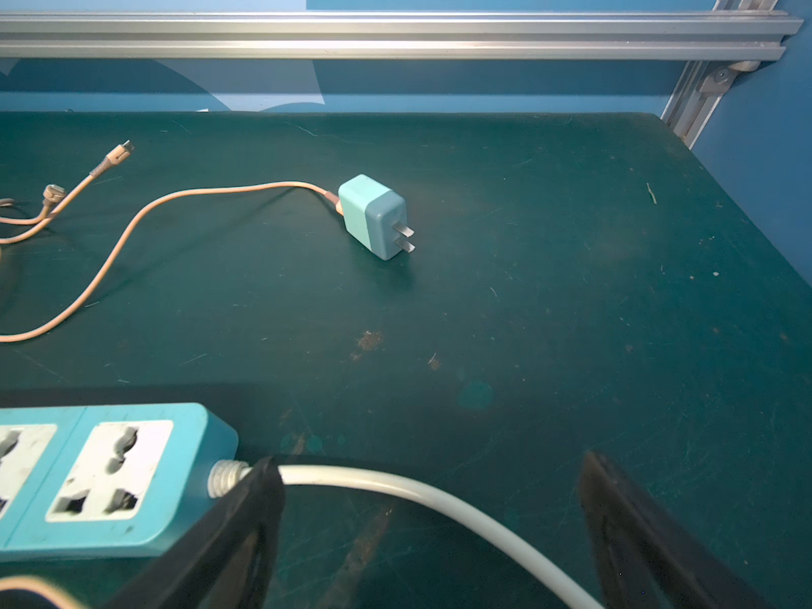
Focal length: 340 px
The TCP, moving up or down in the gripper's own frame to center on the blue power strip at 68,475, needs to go 3.5 centimetres down.
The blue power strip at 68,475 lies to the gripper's left.
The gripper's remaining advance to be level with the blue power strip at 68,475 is 2.6 centimetres.
